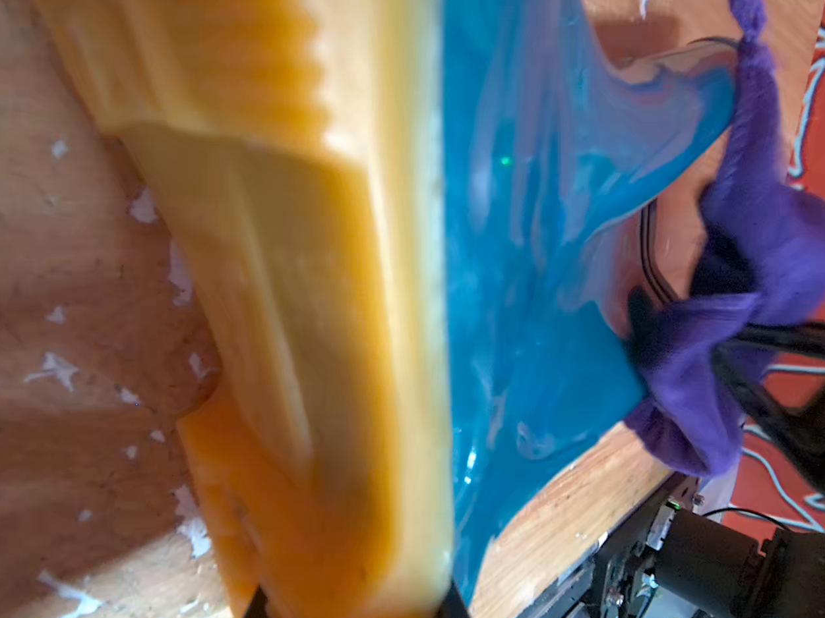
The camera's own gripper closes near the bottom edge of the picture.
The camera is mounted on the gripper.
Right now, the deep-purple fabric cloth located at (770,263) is 21 cm from the gripper tips.
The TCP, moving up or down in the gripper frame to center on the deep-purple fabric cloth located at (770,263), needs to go 3 cm up.
